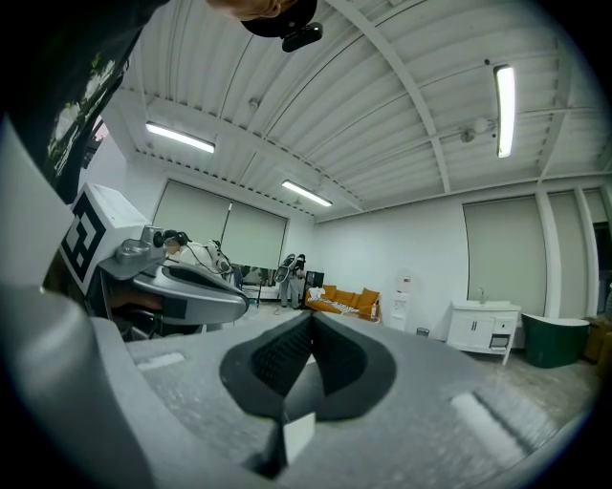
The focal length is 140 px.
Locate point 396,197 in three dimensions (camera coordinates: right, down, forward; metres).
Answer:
(2.165, -1.077, 3.106)

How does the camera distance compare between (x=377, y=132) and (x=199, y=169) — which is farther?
(x=199, y=169)

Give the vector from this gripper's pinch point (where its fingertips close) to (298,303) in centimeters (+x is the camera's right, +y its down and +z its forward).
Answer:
(-26.1, 188.8, 418.8)

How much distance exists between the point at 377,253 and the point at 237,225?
4061 millimetres

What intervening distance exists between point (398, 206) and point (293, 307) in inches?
163.13

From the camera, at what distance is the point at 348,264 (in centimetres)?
407.1

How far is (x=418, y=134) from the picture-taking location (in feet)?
4.80

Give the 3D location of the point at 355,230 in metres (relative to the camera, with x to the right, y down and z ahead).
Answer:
(1.420, -0.319, 4.149)

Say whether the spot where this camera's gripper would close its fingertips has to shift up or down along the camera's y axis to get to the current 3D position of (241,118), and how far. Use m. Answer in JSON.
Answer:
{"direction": "up", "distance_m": 1.929}

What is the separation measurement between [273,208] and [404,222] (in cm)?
384.8

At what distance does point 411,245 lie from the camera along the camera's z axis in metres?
2.82

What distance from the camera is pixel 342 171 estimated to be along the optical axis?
8.871 ft

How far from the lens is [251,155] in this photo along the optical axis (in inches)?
100.02

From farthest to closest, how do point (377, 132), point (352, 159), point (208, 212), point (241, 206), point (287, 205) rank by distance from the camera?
point (287, 205)
point (241, 206)
point (208, 212)
point (352, 159)
point (377, 132)

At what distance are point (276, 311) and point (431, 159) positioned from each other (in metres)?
4.86

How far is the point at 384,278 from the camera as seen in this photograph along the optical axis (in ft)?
10.31

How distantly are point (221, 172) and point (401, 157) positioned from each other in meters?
4.04

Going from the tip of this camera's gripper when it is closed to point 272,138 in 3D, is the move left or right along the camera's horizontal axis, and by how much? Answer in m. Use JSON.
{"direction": "left", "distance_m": 0.581}

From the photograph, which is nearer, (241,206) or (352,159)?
(352,159)

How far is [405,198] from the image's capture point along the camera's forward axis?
2.91m

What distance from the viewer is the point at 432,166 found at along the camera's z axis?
1.94 metres

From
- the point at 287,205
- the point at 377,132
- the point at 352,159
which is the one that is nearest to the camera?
the point at 377,132

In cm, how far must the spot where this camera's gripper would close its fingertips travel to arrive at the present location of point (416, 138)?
266.0

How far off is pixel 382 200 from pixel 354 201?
29.71 inches

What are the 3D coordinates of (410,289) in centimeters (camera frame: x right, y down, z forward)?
(204.3, 96.3, 241.7)

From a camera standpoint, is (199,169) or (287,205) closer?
(199,169)

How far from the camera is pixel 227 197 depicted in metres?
3.90
